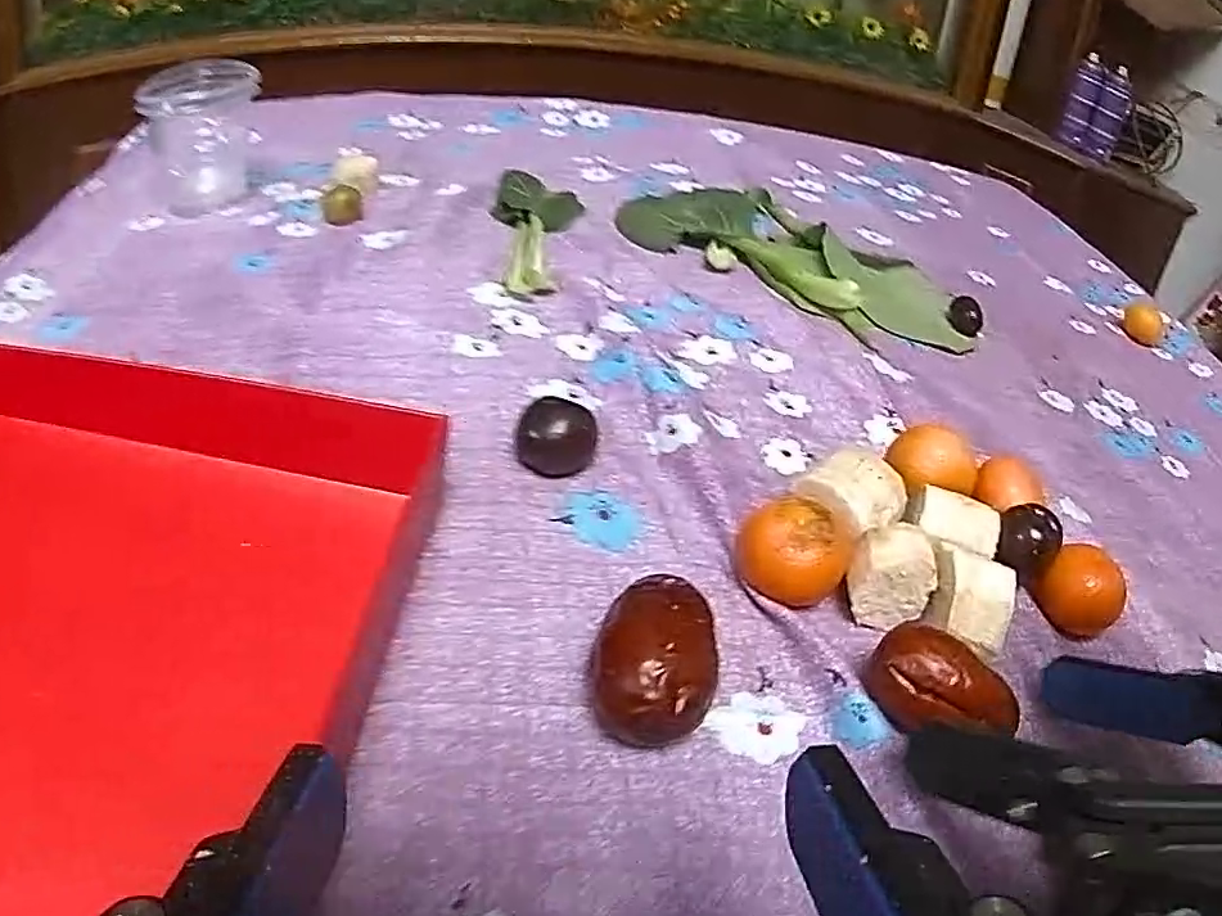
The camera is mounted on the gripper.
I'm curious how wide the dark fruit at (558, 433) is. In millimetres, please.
28 mm or so.

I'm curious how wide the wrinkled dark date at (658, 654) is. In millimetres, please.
31 mm or so.

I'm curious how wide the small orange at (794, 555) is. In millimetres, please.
35 mm or so.

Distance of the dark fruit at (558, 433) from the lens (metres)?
That's 0.26 m.

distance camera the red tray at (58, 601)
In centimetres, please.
I'd say 20 cm.

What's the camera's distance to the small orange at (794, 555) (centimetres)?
Maybe 22 cm.

